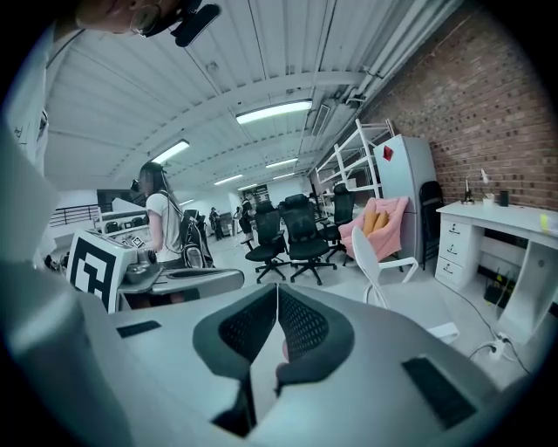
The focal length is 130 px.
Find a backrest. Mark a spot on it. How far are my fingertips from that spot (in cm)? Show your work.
Where the fingertips would meet: pixel (271, 281), depth ≈ 10.7 cm
Backrest: pixel (297, 213), depth ≈ 195.1 cm
Ahead = object depth - fingertip depth = 195.1 - 10.7 = 184.4 cm
Right of the fingertips ≈ 27.7 cm
Down from the fingertips ≈ -14.8 cm
Distance = sqrt(ahead^2 + right^2 + down^2) = sqrt(184.4^2 + 27.7^2 + (-14.8)^2) = 187.1 cm
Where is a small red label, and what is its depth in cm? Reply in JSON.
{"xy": [388, 153], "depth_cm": 118.1}
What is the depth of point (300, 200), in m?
1.93
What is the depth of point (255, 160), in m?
4.52
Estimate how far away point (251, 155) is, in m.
4.07
